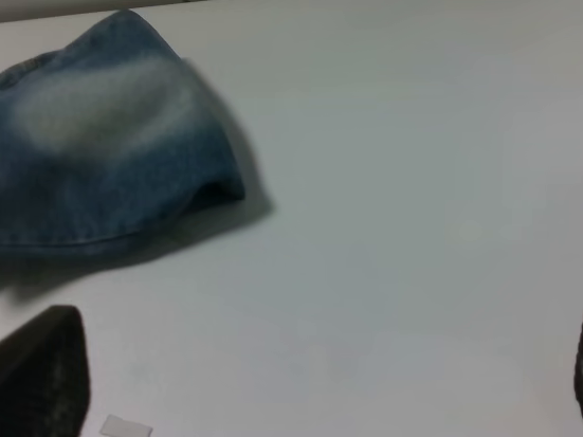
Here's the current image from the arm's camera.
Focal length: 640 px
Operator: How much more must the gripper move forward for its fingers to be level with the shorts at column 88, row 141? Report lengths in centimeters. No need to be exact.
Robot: 36cm.
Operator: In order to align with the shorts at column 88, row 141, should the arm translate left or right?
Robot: Left.
